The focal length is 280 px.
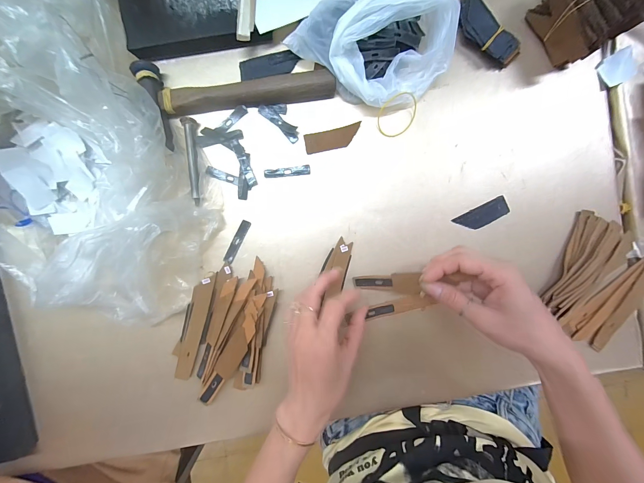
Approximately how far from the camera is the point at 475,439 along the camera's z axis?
0.303 m

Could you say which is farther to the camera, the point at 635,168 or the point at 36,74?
the point at 635,168

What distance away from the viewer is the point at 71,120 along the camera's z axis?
0.255m

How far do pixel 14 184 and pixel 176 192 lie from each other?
0.489 ft

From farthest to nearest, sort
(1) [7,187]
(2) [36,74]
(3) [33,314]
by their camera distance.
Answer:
(3) [33,314]
(1) [7,187]
(2) [36,74]

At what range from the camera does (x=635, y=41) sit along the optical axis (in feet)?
1.039

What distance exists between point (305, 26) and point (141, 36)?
0.562ft

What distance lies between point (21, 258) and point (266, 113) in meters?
0.294

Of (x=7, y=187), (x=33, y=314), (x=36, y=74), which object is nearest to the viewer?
(x=36, y=74)

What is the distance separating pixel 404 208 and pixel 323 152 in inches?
4.51

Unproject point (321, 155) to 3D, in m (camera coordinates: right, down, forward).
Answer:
(0.000, -0.099, 0.323)

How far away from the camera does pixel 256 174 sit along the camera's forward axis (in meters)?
0.321

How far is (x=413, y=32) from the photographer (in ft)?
1.015

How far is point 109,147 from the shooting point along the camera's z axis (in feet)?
0.829

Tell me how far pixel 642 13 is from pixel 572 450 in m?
0.427

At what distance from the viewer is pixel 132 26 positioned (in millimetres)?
290

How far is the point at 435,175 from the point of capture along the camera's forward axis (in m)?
0.325

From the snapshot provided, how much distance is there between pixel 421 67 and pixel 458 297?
0.247 m

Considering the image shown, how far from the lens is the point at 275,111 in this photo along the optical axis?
1.045ft

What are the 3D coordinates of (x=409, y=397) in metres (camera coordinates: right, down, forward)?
(0.105, 0.187, 0.334)

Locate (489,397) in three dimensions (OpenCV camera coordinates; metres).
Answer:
(0.224, 0.208, 0.372)

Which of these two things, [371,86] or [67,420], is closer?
[371,86]

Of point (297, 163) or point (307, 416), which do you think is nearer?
point (307, 416)
